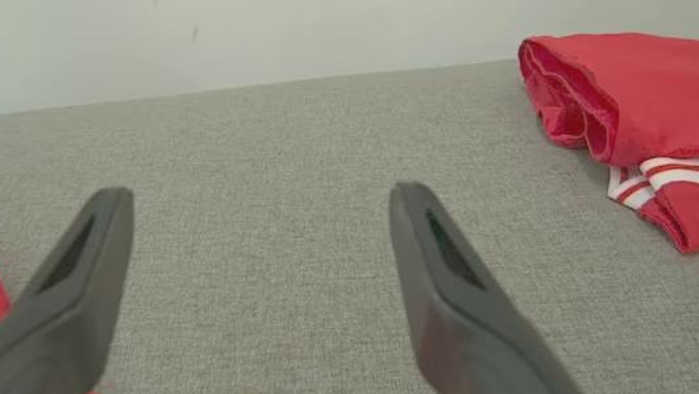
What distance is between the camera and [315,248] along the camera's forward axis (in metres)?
0.29

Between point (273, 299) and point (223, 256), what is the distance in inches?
1.44

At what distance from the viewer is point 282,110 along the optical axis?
16.23 inches

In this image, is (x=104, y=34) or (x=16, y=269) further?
(x=104, y=34)

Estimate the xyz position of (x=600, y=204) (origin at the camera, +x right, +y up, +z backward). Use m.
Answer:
(0.110, -0.003, -0.303)

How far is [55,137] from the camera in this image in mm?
406

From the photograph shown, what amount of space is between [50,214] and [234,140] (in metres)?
0.11

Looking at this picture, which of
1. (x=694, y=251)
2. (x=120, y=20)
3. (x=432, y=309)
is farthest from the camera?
(x=120, y=20)

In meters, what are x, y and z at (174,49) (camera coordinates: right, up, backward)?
(-0.168, 0.142, -0.603)

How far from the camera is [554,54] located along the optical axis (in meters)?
0.36

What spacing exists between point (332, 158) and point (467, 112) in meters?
0.09

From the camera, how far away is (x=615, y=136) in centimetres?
29.6

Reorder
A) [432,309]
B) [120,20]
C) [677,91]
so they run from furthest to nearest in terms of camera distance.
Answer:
1. [120,20]
2. [677,91]
3. [432,309]

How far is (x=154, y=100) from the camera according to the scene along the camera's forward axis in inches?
17.69

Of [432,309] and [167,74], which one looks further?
[167,74]

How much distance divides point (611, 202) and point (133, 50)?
0.46 metres

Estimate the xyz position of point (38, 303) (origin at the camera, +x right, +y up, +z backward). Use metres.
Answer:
(-0.040, -0.014, -0.081)

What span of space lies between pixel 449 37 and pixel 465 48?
0.061 ft

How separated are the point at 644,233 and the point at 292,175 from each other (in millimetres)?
161

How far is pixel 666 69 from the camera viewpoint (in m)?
0.34

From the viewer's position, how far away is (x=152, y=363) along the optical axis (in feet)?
0.79

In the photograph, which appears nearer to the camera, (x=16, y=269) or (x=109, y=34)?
(x=16, y=269)

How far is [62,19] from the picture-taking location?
22.89 inches
